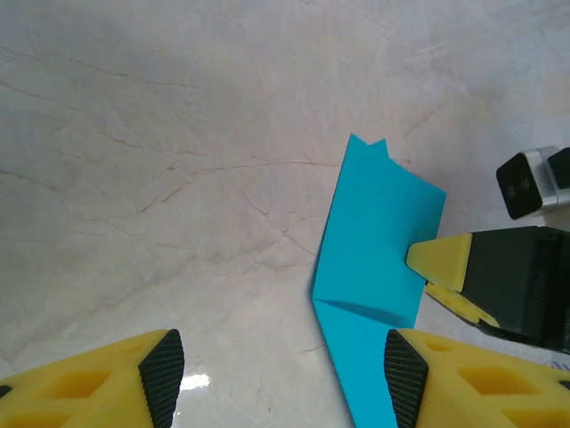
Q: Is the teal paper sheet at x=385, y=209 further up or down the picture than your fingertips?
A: Up.
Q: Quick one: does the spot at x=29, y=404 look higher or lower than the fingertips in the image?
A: Lower.
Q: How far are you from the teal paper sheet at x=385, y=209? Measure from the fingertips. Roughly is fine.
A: 0.15 metres.
